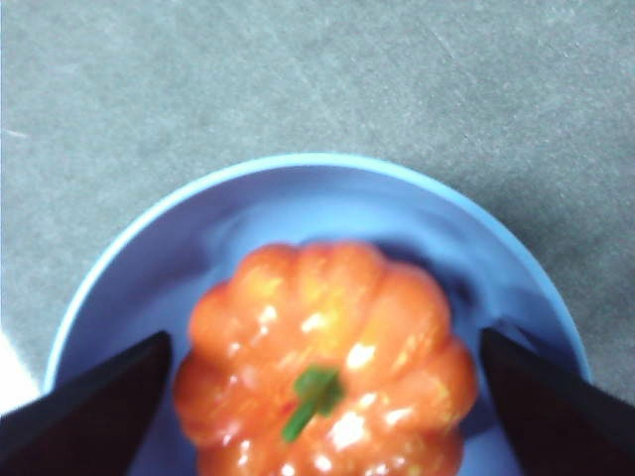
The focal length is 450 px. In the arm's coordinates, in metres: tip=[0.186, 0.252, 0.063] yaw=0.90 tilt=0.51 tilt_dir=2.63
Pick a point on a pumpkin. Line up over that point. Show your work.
Pumpkin: pixel (323, 363)
Spot straight below the gripper: (329, 343)
Error right in the picture ≈ 0.000 m
Error up in the picture ≈ -0.002 m
Picture right, in the arm's axes = (cos(yaw), sin(yaw)) = (cos(0.90), sin(0.90)) = (0.622, 0.783)
Picture up, in the arm's axes = (-sin(yaw), cos(yaw)) = (-0.783, 0.622)
Move = error right × picture right + error up × picture up = 0.000 × (0.622, 0.783) + (-0.002) × (-0.783, 0.622) = (0.002, -0.001) m
Goal = tip + move = (0.186, 0.252) + (0.002, -0.001) = (0.188, 0.251) m
Length of the move = √(0.002² + (-0.001)²) = 0.002 m
Lined up to begin with (within 0.02 m)? 0.002 < 0.02, so yes
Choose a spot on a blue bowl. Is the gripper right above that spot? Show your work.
Blue bowl: pixel (128, 268)
Spot straight below the gripper: (329, 343)
Error right in the picture ≈ -0.052 m
Error up in the picture ≈ 0.020 m
Picture right, in the arm's axes = (cos(yaw), sin(yaw)) = (cos(0.90), sin(0.90)) = (0.622, 0.783)
Picture up, in the arm's axes = (-sin(yaw), cos(yaw)) = (-0.783, 0.622)
Move = error right × picture right + error up × picture up = -0.052 × (0.622, 0.783) + 0.020 × (-0.783, 0.622) = (-0.048, -0.028) m
Goal = tip + move = (0.186, 0.252) + (-0.048, -0.028) = (0.138, 0.224) m
Length of the move = √((-0.048)² + (-0.028)²) = 0.056 m
Lined up (within 0.02 m)? 0.056 ≥ 0.02, so no
